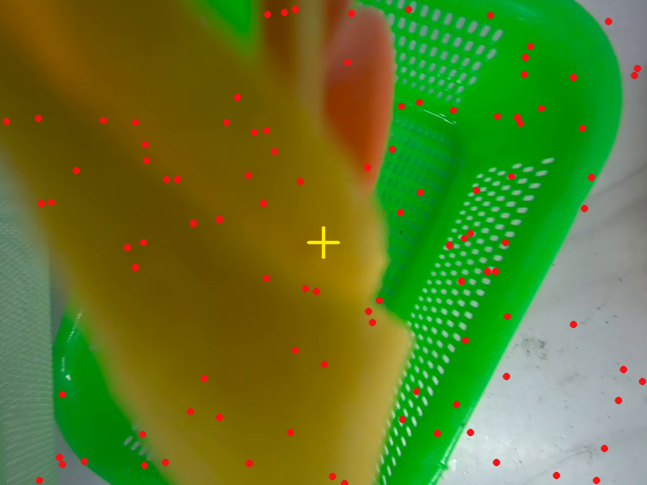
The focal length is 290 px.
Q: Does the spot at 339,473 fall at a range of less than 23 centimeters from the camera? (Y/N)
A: Y
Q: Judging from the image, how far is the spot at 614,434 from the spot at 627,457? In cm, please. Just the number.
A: 2.0
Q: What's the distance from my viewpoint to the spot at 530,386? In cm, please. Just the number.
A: 26.0
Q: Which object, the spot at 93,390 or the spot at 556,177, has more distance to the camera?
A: spot at 93,390
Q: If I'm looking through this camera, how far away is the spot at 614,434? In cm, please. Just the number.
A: 25.5
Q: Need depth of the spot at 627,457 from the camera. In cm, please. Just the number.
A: 25.5
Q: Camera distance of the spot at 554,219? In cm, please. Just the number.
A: 16.1
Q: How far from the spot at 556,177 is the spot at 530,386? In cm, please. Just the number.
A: 18.1
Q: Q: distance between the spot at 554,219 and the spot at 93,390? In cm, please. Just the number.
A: 32.9
